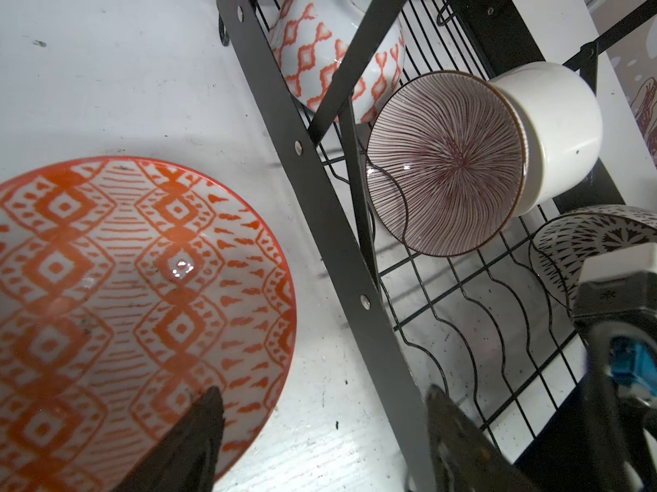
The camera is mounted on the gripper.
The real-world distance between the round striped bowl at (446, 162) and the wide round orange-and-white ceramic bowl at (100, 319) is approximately 23.8 centimeters.
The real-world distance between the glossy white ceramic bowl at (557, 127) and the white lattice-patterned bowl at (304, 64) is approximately 17.4 centimeters.
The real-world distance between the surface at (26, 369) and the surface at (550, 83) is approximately 31.6 centimeters.
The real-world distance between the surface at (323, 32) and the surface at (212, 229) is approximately 14.5 centimeters.
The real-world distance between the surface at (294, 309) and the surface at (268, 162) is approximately 13.7 centimeters.
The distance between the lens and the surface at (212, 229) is 13.5 centimeters.
